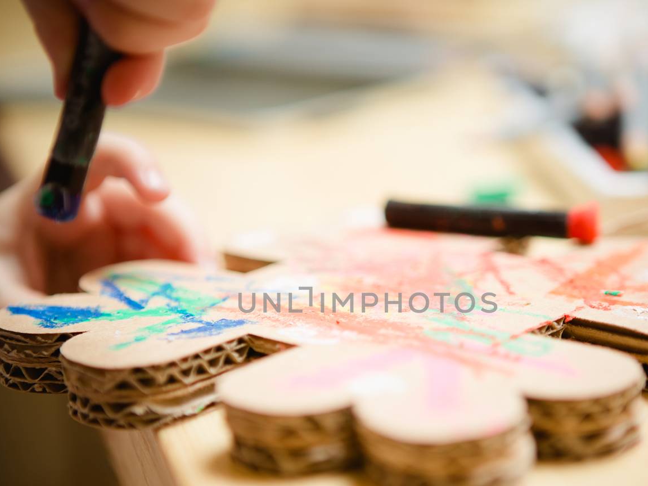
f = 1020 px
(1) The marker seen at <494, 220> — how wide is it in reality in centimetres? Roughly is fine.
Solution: I'd say 1 centimetre.
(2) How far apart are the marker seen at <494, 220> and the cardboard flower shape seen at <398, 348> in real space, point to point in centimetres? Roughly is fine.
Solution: Around 10 centimetres.
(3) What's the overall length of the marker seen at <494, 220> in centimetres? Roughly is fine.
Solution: Best guess, 8 centimetres.
